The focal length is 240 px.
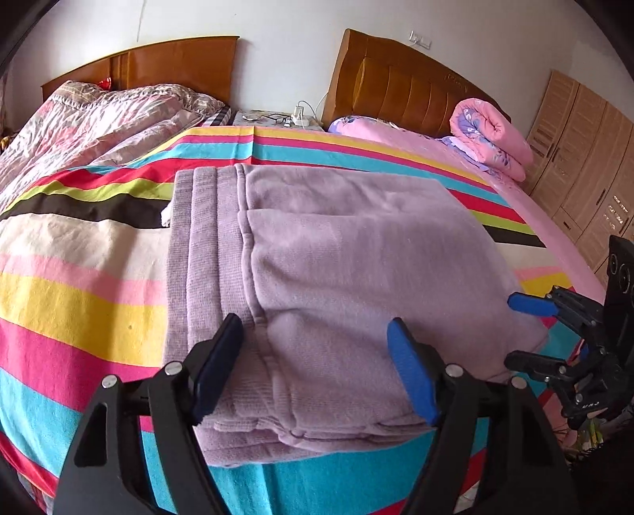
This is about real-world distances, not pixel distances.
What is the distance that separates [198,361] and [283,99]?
63.79 inches

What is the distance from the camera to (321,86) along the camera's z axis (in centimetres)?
127.9

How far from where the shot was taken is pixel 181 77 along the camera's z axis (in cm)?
96.6

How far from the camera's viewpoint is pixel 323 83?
4.153ft

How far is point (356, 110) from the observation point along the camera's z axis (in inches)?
50.79

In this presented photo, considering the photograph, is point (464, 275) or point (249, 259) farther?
point (464, 275)

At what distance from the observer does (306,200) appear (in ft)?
0.58

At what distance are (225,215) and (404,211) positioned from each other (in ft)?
0.49

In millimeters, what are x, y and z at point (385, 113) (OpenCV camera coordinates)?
(447, -943, 1324)

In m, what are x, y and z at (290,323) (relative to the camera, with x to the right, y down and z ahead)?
(-0.011, 0.028, 0.110)

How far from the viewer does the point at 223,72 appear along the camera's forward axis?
1041 mm

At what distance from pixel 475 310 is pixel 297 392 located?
0.14m

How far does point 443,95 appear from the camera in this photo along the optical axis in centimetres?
129.0

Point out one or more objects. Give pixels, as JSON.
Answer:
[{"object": "striped blanket", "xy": [79, 285]}, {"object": "wardrobe", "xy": [587, 159]}]

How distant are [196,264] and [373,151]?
16.89 inches

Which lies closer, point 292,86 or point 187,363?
point 187,363

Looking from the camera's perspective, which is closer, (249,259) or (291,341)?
(291,341)

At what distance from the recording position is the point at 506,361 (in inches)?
4.92
